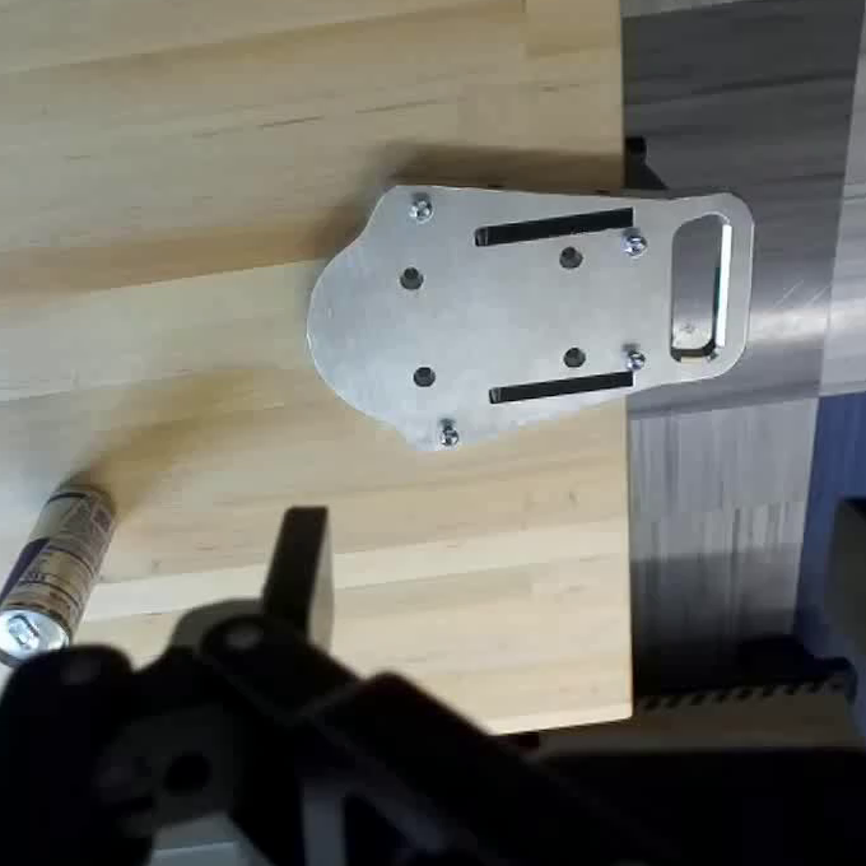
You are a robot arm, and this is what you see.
Edge to edge, the can spans 2.0 inches.
The camera sees the silver metal plate located at (450, 321) at a depth of 23.5 inches.
The longest visible dimension of the can is 5.4 inches.
Physically, the silver metal plate located at (450, 321) is about 11.3 inches in length.
The distance of the can located at (42, 597) from the silver metal plate located at (450, 321) is about 12.0 inches.
